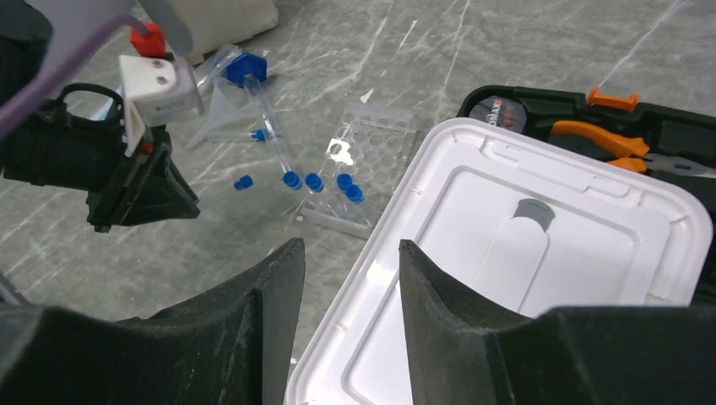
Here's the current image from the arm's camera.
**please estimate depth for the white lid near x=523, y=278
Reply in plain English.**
In camera coordinates, the white lid near x=523, y=278 has a depth of 28.4 cm.

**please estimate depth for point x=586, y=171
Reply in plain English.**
In camera coordinates, point x=586, y=171 has a depth of 29.6 cm.

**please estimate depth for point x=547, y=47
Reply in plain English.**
In camera coordinates, point x=547, y=47 has a depth of 39.7 cm.

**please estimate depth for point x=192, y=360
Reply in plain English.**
In camera coordinates, point x=192, y=360 has a depth of 5.3 cm.

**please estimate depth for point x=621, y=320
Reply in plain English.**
In camera coordinates, point x=621, y=320 has a depth of 3.3 cm.

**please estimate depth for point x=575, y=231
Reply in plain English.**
In camera coordinates, point x=575, y=231 has a depth of 28.7 cm.

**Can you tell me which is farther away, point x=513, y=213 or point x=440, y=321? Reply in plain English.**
Of point x=513, y=213 and point x=440, y=321, the one with the larger depth is point x=513, y=213.

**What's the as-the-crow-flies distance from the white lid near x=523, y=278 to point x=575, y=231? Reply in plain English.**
Measured in 3D, the distance from the white lid near x=523, y=278 to point x=575, y=231 is 5.6 cm.

